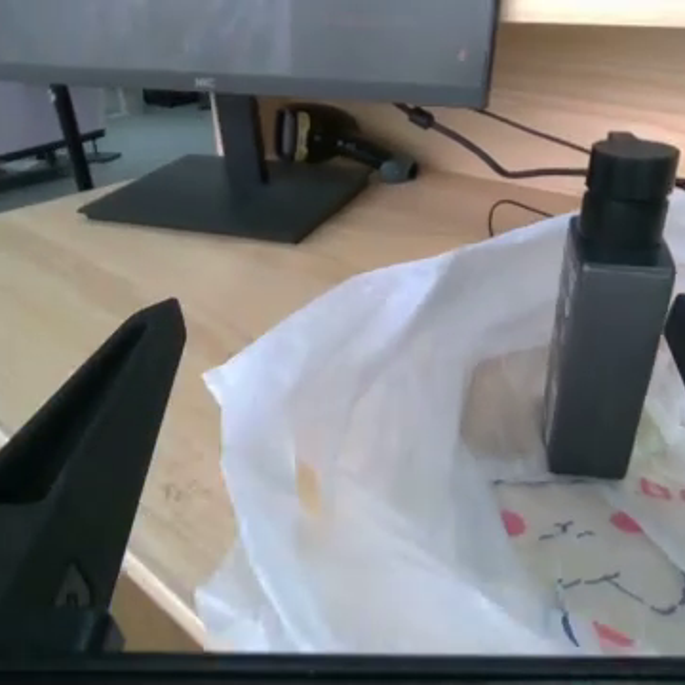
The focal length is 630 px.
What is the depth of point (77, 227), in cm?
55.0
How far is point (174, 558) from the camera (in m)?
0.236
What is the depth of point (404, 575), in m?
0.172
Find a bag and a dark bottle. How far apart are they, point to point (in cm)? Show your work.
Bag: at (421, 548), depth ≈ 18.1 cm
Dark bottle: at (617, 276), depth ≈ 22.5 cm
Difference across the image ≈ 11.1 cm
Depth difference = 22.5 − 18.1 = 4.4 cm
Straight-line distance = √(difference across the image² + depth difference²) = √(11.1² + 4.4²) = 11.9 cm
